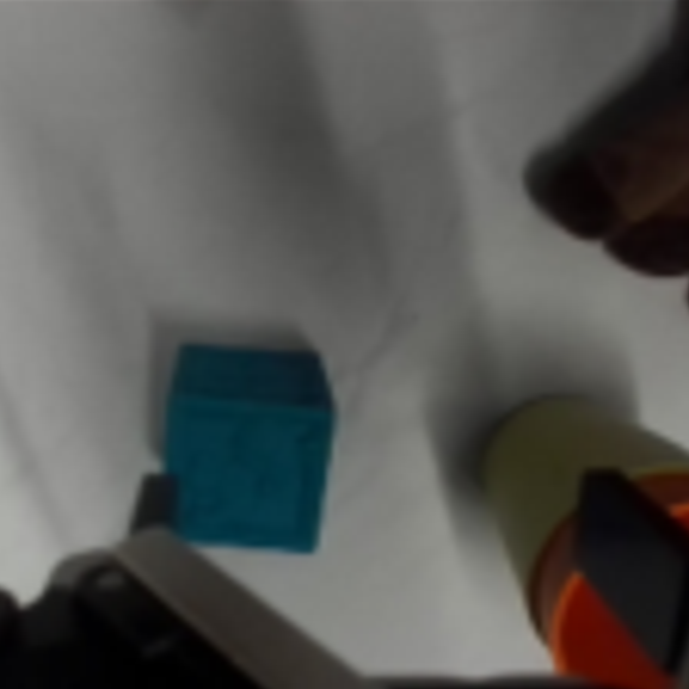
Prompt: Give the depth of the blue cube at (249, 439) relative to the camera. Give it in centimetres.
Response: It's 24.4 cm away.

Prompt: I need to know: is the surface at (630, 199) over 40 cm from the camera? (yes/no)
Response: No.

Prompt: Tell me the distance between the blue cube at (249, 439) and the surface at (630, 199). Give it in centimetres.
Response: About 14.6 cm, straight-line.

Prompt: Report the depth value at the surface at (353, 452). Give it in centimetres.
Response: Roughly 30.6 cm from the viewpoint.

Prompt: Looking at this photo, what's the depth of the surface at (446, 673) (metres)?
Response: Around 0.347 m.

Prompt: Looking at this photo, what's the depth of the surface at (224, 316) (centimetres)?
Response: Maybe 28.1 cm.

